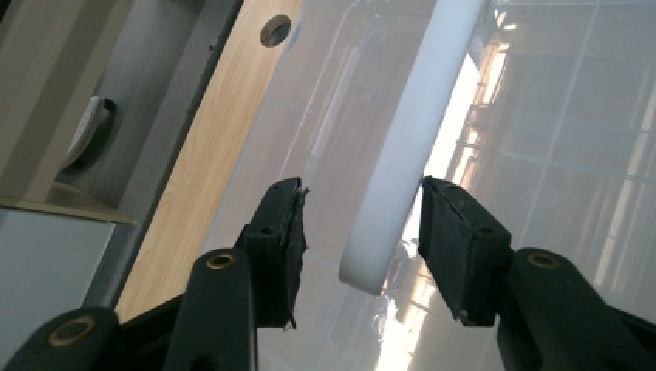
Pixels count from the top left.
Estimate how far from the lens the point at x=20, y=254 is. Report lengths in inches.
The depth is 43.2 inches.
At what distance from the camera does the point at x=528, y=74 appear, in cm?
29.2 centimetres, roughly.
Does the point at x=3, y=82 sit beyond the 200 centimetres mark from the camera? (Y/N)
N
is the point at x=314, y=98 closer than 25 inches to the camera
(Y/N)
Y
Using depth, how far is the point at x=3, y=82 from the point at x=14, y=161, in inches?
Estimated: 9.4 inches.
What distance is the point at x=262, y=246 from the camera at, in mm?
Around 79 millimetres.
